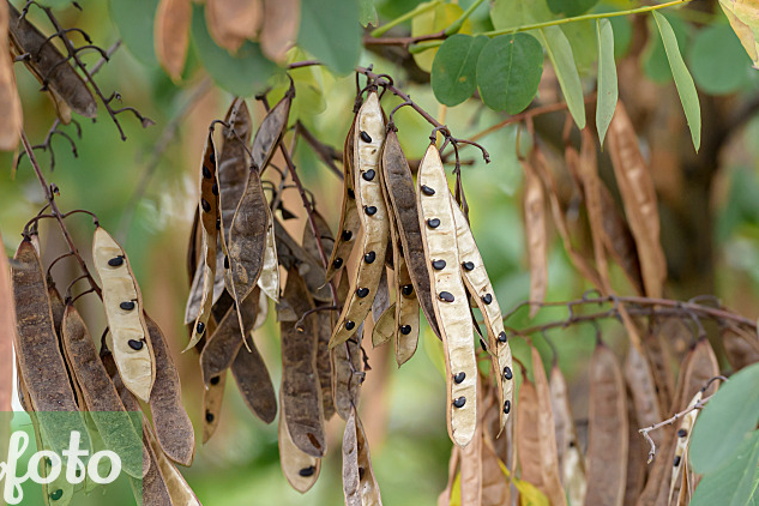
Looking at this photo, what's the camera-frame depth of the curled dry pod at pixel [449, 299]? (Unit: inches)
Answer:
14.4
